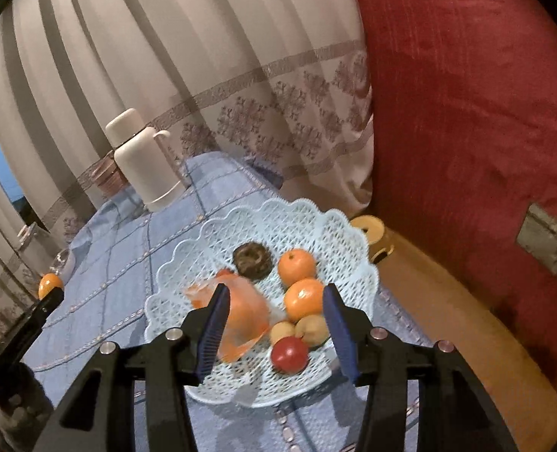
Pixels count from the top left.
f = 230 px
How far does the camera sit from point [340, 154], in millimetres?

905 mm.

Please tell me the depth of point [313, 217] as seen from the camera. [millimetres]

247 mm.

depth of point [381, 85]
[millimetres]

778 mm.

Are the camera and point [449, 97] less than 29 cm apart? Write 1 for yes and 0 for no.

0

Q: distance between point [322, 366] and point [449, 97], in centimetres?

83.9 cm.

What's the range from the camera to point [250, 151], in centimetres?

70.0 cm.

